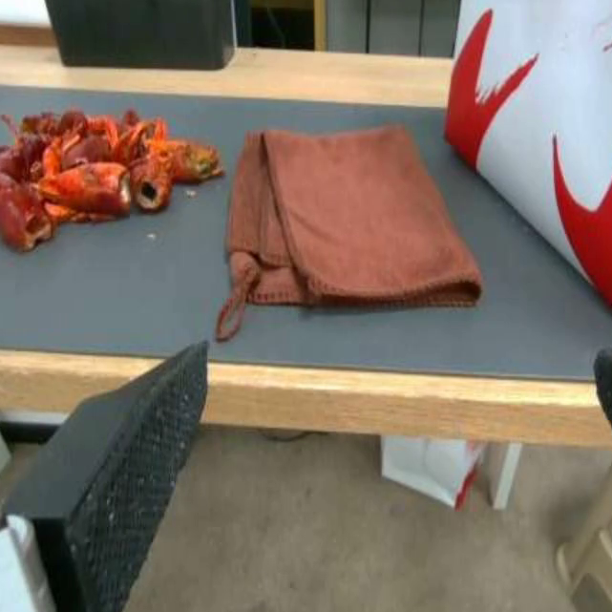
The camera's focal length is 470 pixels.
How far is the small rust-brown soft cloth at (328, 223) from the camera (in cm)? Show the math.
Actual span ≈ 15.3 cm
Edge pixels: (227, 238), (445, 207)
Span in the image = sqrt((445 - 227)^2 + (238 - 207)^2) = 220 px
Distance = focal length * actual span / span in the image = 470 * 15.3 / 220 = 32.7 cm
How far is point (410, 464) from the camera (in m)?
1.102
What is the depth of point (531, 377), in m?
0.234
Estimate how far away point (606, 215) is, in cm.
27.0
